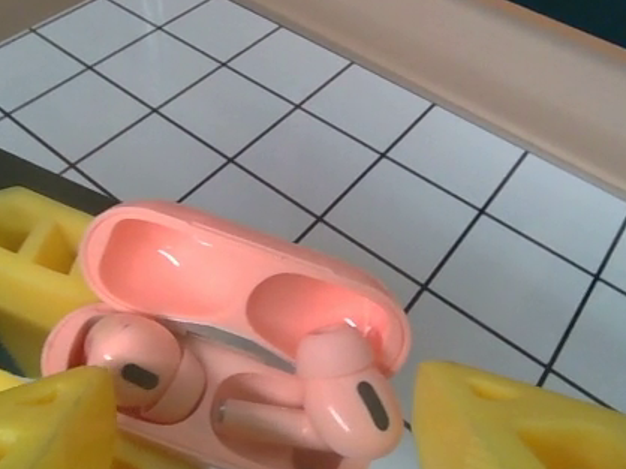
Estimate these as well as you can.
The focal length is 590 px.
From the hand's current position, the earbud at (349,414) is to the right.
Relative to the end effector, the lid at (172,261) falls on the left.
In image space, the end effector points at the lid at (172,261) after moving up.
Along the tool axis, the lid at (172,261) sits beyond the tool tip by 17 millimeters.
